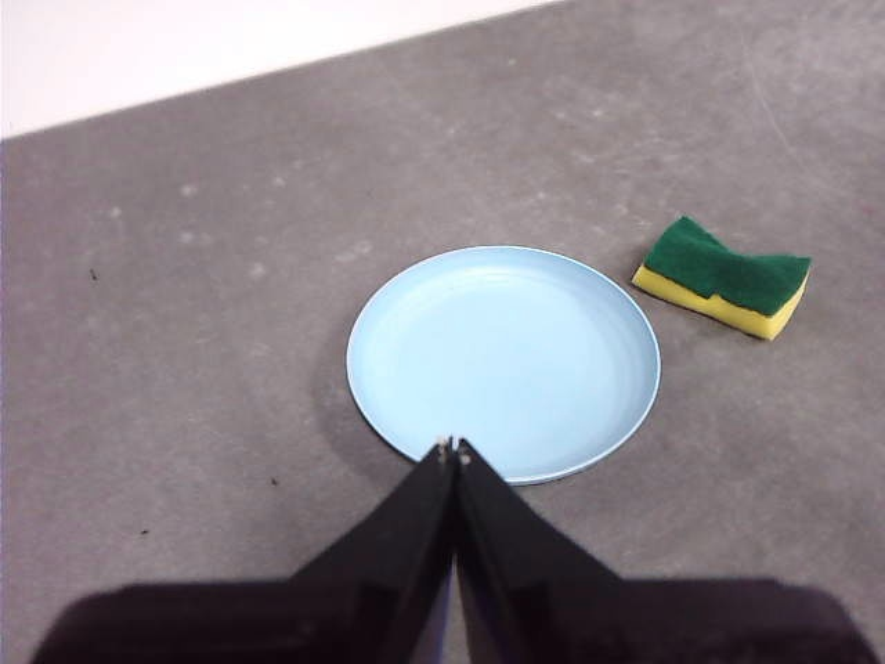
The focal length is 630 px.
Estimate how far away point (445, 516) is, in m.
0.109
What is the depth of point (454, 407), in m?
0.399
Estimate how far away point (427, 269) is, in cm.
46.5
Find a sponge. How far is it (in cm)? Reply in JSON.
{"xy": [689, 270], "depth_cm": 44.4}
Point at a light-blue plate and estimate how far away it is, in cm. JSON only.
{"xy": [508, 349], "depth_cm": 43.0}
